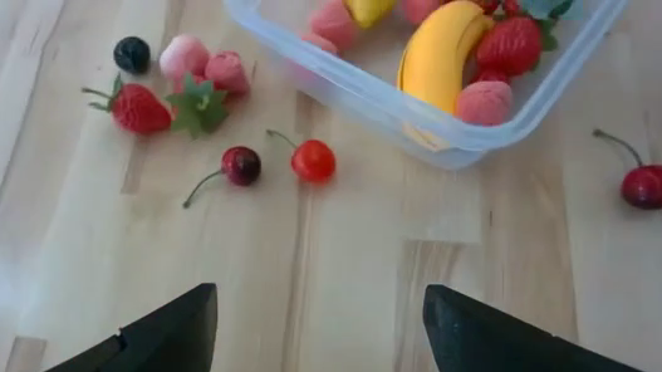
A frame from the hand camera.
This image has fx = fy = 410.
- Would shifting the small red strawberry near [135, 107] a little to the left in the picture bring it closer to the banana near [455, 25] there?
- no
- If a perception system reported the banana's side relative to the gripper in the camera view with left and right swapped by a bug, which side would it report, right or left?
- left
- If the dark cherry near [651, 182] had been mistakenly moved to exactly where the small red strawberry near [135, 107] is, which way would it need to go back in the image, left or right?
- right
